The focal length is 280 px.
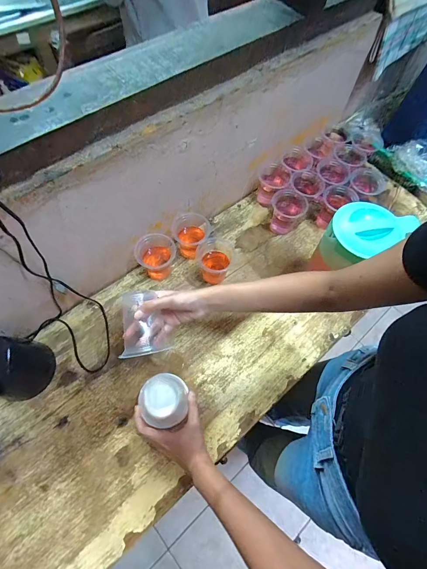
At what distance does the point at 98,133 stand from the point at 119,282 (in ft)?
1.160

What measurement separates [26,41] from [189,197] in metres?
1.082

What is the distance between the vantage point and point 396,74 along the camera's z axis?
82.4 cm

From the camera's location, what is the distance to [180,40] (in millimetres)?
453

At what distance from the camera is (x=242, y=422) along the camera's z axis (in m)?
0.566

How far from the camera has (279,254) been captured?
730 millimetres

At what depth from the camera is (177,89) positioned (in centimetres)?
43.7

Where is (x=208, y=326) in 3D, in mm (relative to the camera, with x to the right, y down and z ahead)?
(-11, 95, 650)

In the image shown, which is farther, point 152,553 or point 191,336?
point 152,553

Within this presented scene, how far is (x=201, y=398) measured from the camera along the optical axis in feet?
1.904

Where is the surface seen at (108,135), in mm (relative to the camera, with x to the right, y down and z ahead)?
(-156, -220, 419)

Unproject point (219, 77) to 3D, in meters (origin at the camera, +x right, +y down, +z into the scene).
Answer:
(0.010, -0.344, 0.471)

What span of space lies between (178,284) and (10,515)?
517mm

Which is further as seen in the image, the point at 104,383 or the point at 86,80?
the point at 104,383

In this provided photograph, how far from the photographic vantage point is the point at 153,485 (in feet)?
1.694

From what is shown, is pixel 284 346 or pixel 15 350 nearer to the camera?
pixel 15 350

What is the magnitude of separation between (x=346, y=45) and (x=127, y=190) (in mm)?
539

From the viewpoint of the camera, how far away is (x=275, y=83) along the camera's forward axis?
0.548 meters

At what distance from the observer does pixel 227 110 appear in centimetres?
51.7

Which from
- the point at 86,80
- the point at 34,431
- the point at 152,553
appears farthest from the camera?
the point at 152,553

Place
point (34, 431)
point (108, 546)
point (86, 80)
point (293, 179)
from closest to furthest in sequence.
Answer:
point (86, 80), point (108, 546), point (34, 431), point (293, 179)

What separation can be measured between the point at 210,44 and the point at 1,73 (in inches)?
47.64

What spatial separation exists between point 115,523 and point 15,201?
21.36 inches
